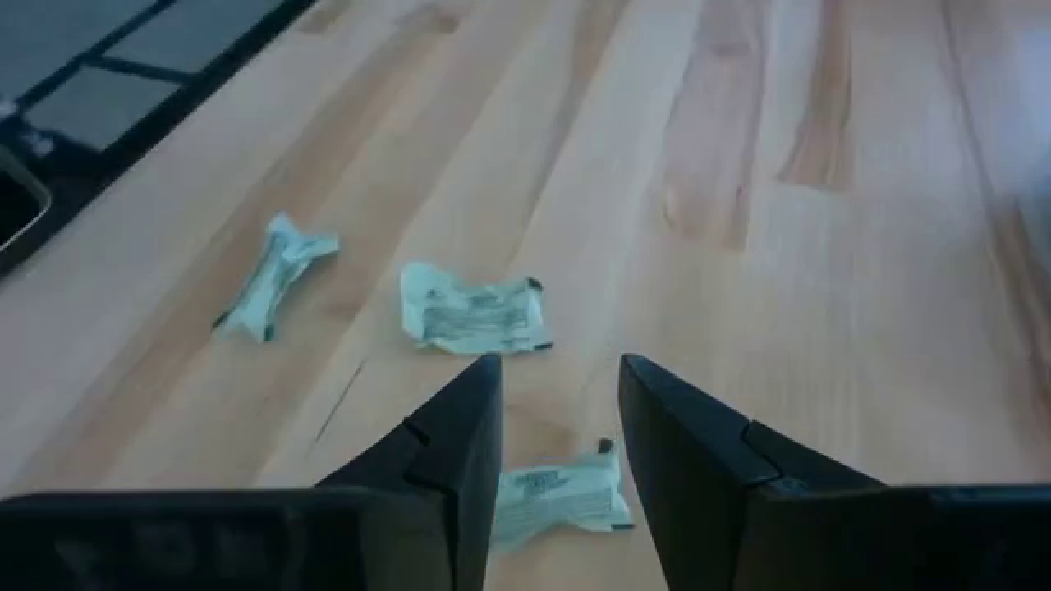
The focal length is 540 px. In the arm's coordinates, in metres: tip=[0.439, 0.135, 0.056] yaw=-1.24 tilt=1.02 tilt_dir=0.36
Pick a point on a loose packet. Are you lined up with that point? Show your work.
Loose packet: pixel (559, 494)
Going straight down, the gripper lands at: (568, 473)
Error right in the picture ≈ -0.003 m
Error up in the picture ≈ -0.005 m
Picture right, in the arm's axes = (cos(yaw), sin(yaw)) = (cos(-1.24), sin(-1.24)) = (0.325, -0.946)
Picture up, in the arm's axes = (-sin(yaw), cos(yaw)) = (0.946, 0.325)
Move = error right × picture right + error up × picture up = -0.003 × (0.325, -0.946) + (-0.005) × (0.946, 0.325) = (-0.006, 0.001) m
Target = tip + move = (0.439, 0.135) + (-0.006, 0.001) = (0.433, 0.136) m
Distance to move = √((-0.006)² + 0.001²) = 0.006 m
Lined up (within 0.02 m)? 0.006 < 0.02, so yes
